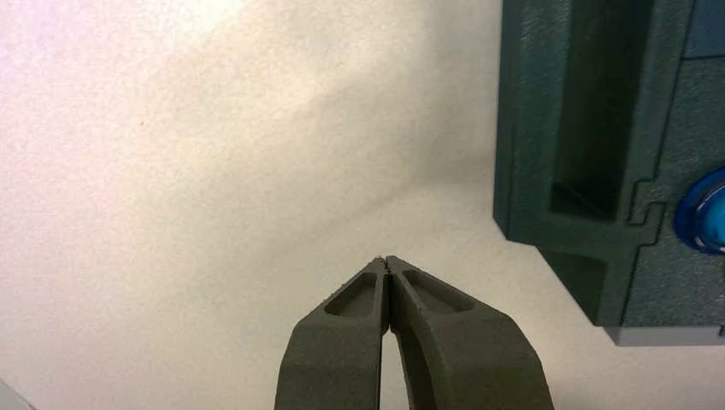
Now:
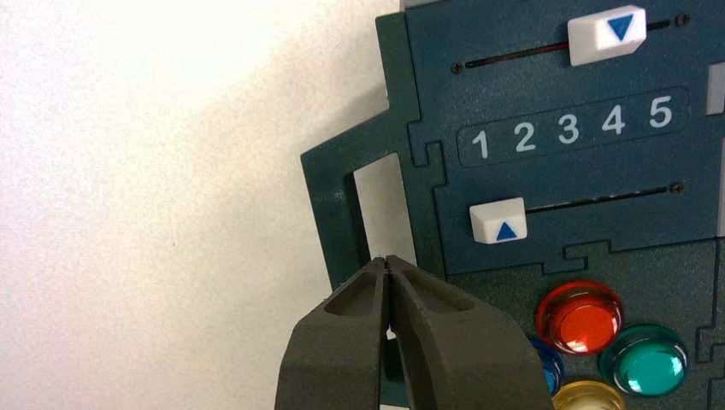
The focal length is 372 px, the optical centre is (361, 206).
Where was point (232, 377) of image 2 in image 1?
[210, 281]
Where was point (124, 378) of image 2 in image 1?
[89, 279]
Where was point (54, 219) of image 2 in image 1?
out of view
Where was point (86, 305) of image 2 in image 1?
[40, 193]
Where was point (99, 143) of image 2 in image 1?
out of view
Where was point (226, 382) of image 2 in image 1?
[203, 286]
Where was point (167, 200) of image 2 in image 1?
[132, 65]
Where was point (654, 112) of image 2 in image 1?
out of view
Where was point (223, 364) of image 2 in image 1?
[200, 266]
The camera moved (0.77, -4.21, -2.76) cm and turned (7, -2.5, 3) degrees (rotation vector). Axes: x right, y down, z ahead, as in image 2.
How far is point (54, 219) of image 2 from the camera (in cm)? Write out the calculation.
In image 1: out of view, so can't triangulate
Estimated depth ≈ 25.7 cm
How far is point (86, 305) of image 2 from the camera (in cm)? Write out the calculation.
In image 1: (40, 193)
Lens distortion: small
With the camera's turn undone = (40, 193) rotated by (-7, 2.5, -3) degrees = (66, 254)
Shift in y = 254 - 305 = -51 px
Pixels from centre = 254 - 206 = 48 px
Depth = (focal length × move down - pixels from centre × move ahead) / shift = (372 × (-4.21) - 48 × (-2.76)) / (-51) = (-1566.12 - (-132.48)) / (-51) = -1433.64 / (-51) = 28.1 cm
